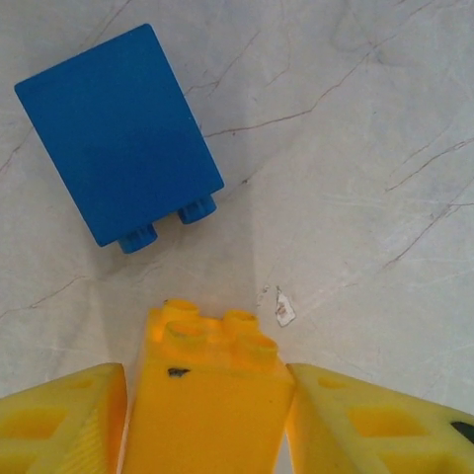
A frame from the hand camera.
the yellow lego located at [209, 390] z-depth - 3.0 in
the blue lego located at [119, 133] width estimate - 1.2 in
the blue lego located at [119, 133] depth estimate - 3.2 in
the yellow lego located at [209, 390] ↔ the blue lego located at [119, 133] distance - 2.2 in
